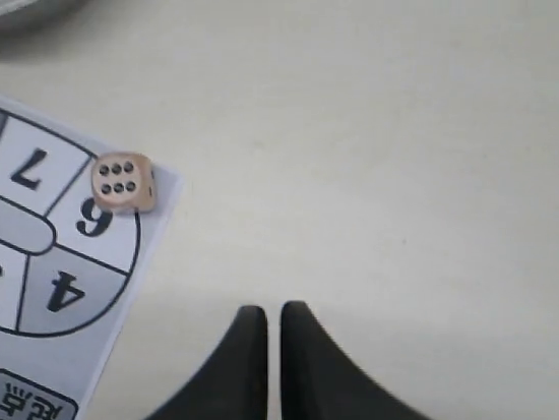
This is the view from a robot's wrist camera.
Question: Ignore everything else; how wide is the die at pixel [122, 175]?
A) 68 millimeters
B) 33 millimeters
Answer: B

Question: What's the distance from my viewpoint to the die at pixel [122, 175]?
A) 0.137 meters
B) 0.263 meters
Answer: B

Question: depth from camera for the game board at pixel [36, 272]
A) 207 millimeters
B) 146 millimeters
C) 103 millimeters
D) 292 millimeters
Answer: D

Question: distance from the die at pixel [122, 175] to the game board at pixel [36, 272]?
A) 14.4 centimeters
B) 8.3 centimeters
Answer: B

